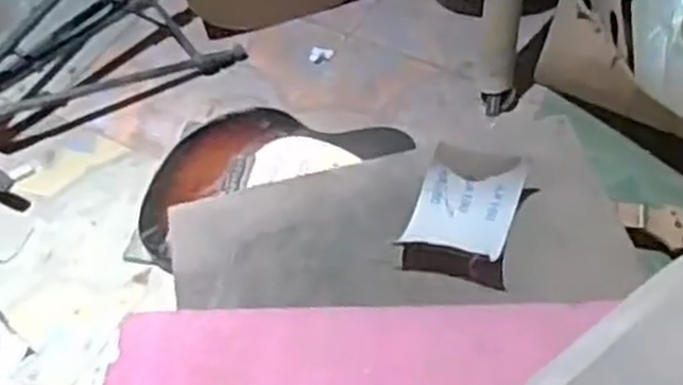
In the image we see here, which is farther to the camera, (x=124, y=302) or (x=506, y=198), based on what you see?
(x=124, y=302)

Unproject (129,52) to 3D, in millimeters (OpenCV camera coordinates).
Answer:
(-392, -264, 1592)

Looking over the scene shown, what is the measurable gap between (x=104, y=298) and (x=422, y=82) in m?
0.615

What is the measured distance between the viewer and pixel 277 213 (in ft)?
2.884

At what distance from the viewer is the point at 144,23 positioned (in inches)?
62.71

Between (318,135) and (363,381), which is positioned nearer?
(363,381)

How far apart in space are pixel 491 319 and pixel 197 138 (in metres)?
0.741

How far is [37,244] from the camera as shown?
1382mm

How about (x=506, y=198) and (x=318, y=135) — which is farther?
(x=318, y=135)

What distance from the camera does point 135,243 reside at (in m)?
1.347

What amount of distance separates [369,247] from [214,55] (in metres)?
0.817

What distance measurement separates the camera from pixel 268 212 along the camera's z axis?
0.881m

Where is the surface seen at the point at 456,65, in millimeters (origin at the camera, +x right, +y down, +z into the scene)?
(209, -231, 1469)

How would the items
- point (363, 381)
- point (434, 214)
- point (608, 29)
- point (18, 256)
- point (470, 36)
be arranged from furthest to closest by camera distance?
point (470, 36)
point (18, 256)
point (608, 29)
point (434, 214)
point (363, 381)

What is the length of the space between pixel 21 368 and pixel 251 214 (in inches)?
22.09

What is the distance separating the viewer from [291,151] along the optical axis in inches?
53.30

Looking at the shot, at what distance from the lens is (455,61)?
1.479 metres

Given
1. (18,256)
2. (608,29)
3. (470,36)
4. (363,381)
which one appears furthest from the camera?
(470,36)

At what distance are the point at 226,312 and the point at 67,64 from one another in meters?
0.894

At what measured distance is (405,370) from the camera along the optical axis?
30.44 inches

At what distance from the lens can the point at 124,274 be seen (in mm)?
1322

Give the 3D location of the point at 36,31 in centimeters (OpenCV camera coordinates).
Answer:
(-52.0, -28.1, 148.6)

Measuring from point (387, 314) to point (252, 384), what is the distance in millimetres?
136
